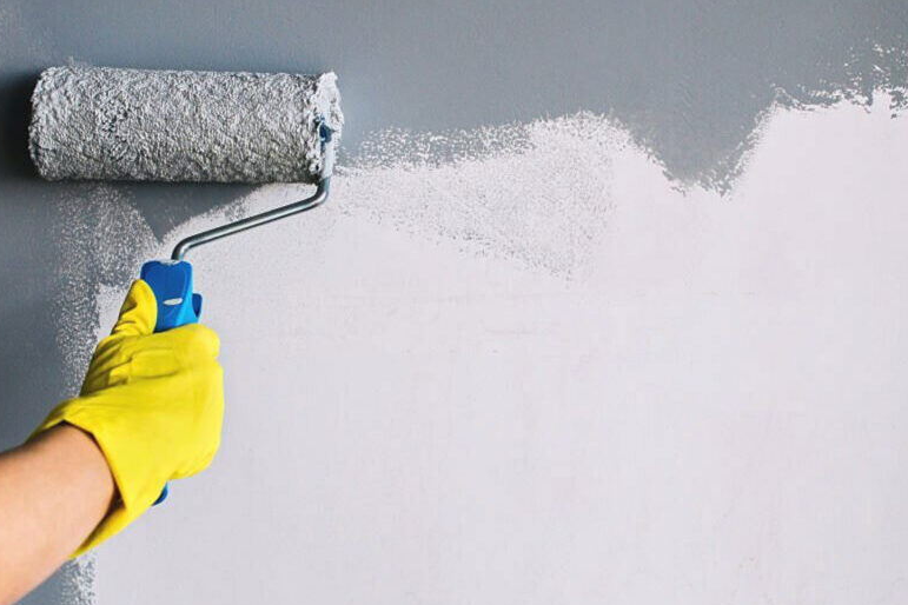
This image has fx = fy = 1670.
Q1. How wide is the handle grip, for grasping purposes? Spell it out.
A1. Three centimetres

Q2. Please estimate the real-world length of the handle grip, taking its longest visible dimension. Spell it out.
A2. Fifteen centimetres

Q3. Any idea how wide the paint roller is? Spell it out.
A3. Twenty centimetres

Q4. Determine whether the yellow rubber glove is wider than 4.3 centimetres. Write 1 for yes and 0 for no.
A4. 1

Q5. How far does the camera sit from the handle grip? Spell it out.
A5. One hundred six centimetres

Q6. Any idea how far the paint roller at <187, 146> is from the handle grip at <172, 301>? Spell it out.
A6. Ten centimetres

